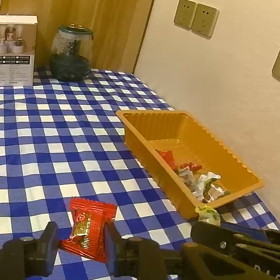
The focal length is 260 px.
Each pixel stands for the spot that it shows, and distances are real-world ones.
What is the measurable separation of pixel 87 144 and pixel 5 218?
0.785 feet

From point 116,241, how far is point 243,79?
0.58 m

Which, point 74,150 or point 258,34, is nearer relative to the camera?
point 74,150

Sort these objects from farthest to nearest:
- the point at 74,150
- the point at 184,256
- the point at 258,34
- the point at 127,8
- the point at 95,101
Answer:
the point at 127,8 → the point at 95,101 → the point at 258,34 → the point at 74,150 → the point at 184,256

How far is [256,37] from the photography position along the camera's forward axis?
0.53 meters

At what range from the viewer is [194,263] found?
0.08 metres

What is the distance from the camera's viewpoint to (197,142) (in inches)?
23.38

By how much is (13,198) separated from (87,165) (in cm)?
15.2

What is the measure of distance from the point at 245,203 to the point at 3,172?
47.6 centimetres

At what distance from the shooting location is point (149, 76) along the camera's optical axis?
2.953 feet

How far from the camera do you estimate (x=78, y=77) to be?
0.74m

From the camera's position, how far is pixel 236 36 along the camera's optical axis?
1.903 feet

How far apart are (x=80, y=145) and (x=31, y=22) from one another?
13.78 inches

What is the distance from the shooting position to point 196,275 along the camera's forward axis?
75mm

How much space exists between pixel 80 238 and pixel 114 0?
0.82m

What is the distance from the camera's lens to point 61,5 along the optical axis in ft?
2.27

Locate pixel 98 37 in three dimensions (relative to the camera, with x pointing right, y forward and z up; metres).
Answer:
(-0.127, 0.821, 0.354)

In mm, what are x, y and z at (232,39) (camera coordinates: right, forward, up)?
(247, 594, 256)

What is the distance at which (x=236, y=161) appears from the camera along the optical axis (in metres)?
0.52

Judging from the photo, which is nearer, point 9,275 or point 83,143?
point 9,275

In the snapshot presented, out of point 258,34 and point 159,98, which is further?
point 159,98

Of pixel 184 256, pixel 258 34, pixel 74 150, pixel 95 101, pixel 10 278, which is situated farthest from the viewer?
pixel 95 101

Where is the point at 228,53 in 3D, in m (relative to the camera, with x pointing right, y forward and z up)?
(0.236, 0.610, 0.222)
